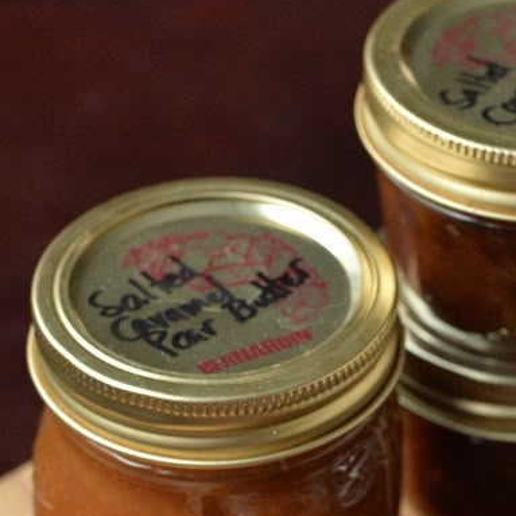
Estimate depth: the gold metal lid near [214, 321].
roughly 53.5 centimetres
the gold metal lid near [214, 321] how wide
roughly 7.0 centimetres
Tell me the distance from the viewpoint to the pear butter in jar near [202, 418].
roughly 51.1 centimetres
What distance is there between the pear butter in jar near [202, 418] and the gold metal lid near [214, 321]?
roughly 3.1 centimetres
